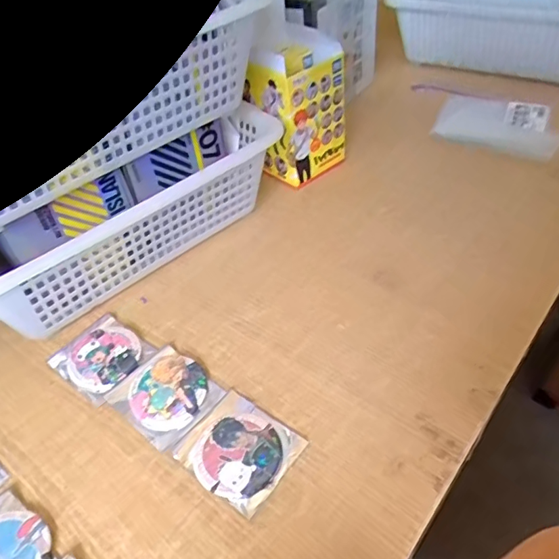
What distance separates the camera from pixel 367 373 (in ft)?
1.340

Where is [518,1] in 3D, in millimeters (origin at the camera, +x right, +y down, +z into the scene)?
(339, -393, 702)

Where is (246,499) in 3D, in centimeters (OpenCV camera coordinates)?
(-2.3, 15.0, 33.9)

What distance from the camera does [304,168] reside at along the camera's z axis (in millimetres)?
597

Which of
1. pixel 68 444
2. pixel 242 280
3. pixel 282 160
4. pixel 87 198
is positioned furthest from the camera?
pixel 282 160

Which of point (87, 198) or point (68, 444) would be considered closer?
point (68, 444)

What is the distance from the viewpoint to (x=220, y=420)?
0.383 meters

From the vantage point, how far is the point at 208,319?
0.471 m

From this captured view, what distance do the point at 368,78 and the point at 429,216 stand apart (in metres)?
0.367

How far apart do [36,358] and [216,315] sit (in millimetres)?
167

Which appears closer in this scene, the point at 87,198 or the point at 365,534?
the point at 365,534

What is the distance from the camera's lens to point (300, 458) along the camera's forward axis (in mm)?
362

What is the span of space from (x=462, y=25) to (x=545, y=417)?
2.871 ft

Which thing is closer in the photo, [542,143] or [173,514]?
[173,514]

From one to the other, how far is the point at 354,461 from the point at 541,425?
0.989 m

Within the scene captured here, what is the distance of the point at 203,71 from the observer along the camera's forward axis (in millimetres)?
426

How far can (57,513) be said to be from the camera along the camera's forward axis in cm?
34.8

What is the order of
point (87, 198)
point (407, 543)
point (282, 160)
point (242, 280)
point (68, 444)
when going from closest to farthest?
point (407, 543) → point (68, 444) → point (87, 198) → point (242, 280) → point (282, 160)

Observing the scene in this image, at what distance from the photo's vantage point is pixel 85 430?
0.396m

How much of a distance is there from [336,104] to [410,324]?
0.283m

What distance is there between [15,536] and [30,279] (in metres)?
0.186

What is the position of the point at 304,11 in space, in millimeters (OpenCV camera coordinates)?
(30, -327, 604)

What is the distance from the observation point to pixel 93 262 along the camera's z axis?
1.450 ft
